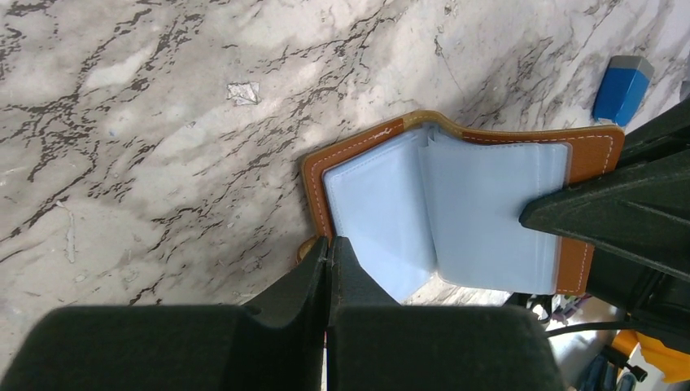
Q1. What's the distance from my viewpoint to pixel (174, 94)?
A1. 110 millimetres

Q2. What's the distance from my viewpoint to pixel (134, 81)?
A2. 102 millimetres

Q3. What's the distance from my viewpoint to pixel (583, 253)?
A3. 168 millimetres

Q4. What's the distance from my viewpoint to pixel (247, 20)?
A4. 115 millimetres

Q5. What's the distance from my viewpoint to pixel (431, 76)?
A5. 173 millimetres

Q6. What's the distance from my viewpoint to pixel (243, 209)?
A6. 137 millimetres

